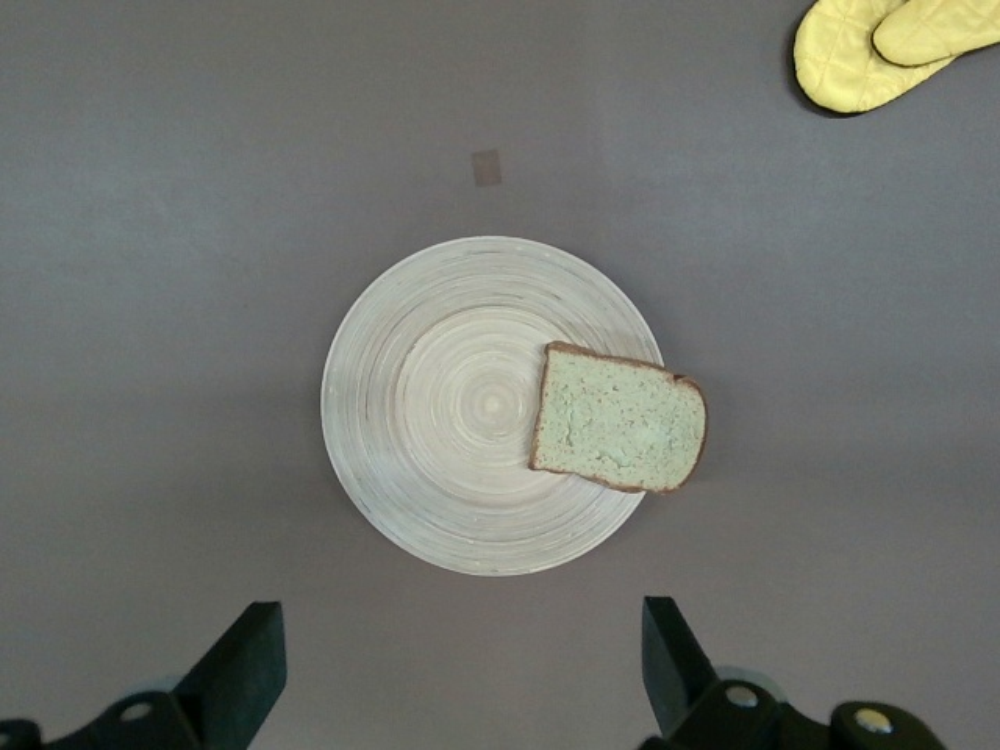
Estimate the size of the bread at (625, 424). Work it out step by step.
True size ~ 14.0 cm
Edge pixels: (540, 403), (704, 444)
Size in pixels = sqrt((704 - 540)**2 + (444 - 403)**2) = 169 px
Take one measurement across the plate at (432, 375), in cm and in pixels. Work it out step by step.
True size ~ 30.0 cm
Edge pixels: (462, 570), (512, 238)
Size in pixels = sqrt((512 - 462)**2 + (570 - 238)**2) = 336 px
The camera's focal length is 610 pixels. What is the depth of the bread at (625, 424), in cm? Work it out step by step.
Distance from the camera = focal length * true size / size in pixels = 610 * 14.0 / 169 = 50.5 cm
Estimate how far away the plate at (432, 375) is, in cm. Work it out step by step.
Distance from the camera = focal length * true size / size in pixels = 610 * 30.0 / 336 = 54.5 cm
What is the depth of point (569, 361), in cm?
51.8
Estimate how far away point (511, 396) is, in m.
0.554
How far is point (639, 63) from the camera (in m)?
0.507
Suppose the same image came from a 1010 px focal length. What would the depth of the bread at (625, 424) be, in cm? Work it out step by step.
Distance from the camera = focal length * true size / size in pixels = 1010 * 14.0 / 169 = 83.7 cm
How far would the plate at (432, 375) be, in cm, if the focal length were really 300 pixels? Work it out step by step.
Distance from the camera = focal length * true size / size in pixels = 300 * 30.0 / 336 = 26.8 cm
